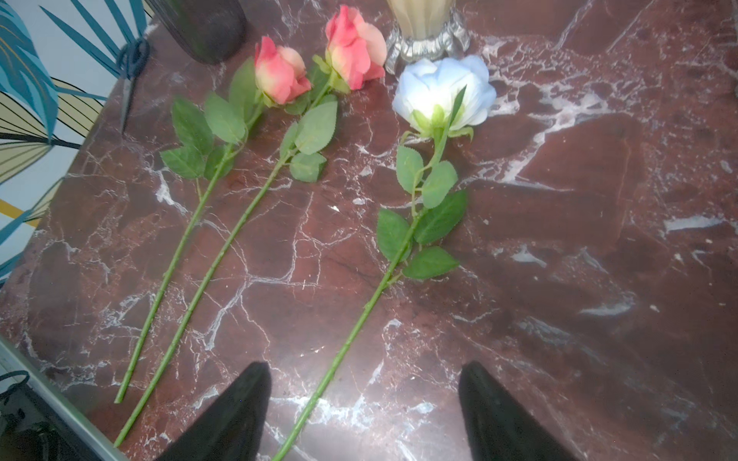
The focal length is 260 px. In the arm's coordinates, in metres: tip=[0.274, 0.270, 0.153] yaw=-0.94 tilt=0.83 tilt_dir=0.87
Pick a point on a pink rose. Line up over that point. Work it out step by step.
Pink rose: pixel (357, 48)
Going straight down, the gripper lands at: (404, 345)
Error right in the image ≈ -0.030 m
Error up in the image ≈ 0.263 m
Image right, in the arm's axes = (cos(yaw), sin(yaw)) = (cos(-0.94), sin(-0.94)) = (0.590, -0.808)
Image up, in the arm's axes = (-sin(yaw), cos(yaw)) = (0.808, 0.590)
Move = error right * image right + error up * image up = -0.030 * (0.590, -0.808) + 0.263 * (0.808, 0.590) = (0.195, 0.179) m
New position = tip + move = (0.274, 0.270) + (0.195, 0.179) = (0.469, 0.449) m
Distance to move = sqrt(0.195^2 + 0.179^2) = 0.265 m
Lined up to begin with (within 0.02 m)? 0.265 >= 0.02, so no
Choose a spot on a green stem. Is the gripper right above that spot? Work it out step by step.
Green stem: pixel (288, 444)
Going straight down, the gripper lands at: (404, 345)
Error right in the image ≈ -0.105 m
Error up in the image ≈ -0.077 m
Image right, in the arm's axes = (cos(yaw), sin(yaw)) = (cos(-0.94), sin(-0.94)) = (0.590, -0.808)
Image up, in the arm's axes = (-sin(yaw), cos(yaw)) = (0.808, 0.590)
Move = error right * image right + error up * image up = -0.105 * (0.590, -0.808) + (-0.077) * (0.808, 0.590) = (-0.124, 0.039) m
New position = tip + move = (0.274, 0.270) + (-0.124, 0.039) = (0.150, 0.309) m
Distance to move = sqrt((-0.124)^2 + 0.039^2) = 0.130 m
Lined up (within 0.02 m)? 0.130 >= 0.02, so no
